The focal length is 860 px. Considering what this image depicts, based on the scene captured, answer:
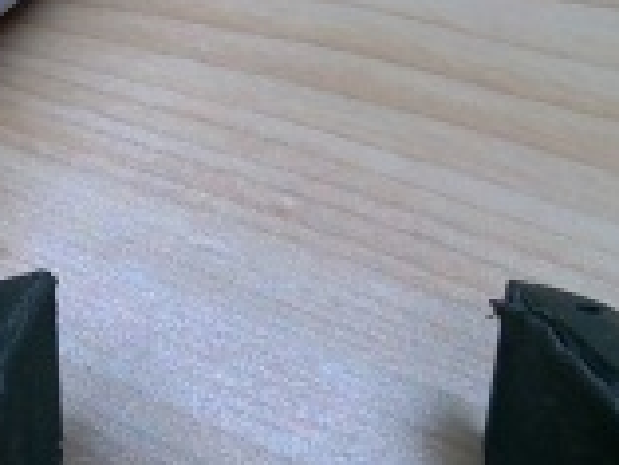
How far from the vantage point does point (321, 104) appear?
139mm

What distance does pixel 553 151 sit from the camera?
13.9 cm

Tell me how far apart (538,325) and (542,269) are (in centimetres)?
4.4

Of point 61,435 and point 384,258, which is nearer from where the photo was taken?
point 61,435

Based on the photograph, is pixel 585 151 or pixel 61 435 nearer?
pixel 61 435

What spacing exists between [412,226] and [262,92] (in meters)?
0.03

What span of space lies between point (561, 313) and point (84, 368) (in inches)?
2.32

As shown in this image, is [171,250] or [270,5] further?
[270,5]

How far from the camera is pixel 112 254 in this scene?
0.12 meters

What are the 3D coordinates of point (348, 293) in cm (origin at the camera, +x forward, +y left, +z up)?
(12.0, -0.5, -0.9)

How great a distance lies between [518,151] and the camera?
0.14 m

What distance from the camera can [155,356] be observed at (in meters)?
0.11

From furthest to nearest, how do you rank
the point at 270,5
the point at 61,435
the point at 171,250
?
the point at 270,5
the point at 171,250
the point at 61,435

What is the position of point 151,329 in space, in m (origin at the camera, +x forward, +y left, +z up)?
(0.113, 0.021, -0.013)

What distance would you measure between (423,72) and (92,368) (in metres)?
0.07

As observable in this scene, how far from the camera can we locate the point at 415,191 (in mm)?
131

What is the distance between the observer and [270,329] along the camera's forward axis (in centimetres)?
11.5

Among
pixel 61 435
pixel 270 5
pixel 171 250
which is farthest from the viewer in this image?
pixel 270 5

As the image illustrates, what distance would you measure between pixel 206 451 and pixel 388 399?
2.4 cm

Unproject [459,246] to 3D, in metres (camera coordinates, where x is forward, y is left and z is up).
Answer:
(0.126, -0.021, -0.002)

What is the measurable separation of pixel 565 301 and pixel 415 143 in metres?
0.05

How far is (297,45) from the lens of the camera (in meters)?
0.15

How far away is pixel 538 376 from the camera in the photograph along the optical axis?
0.270ft
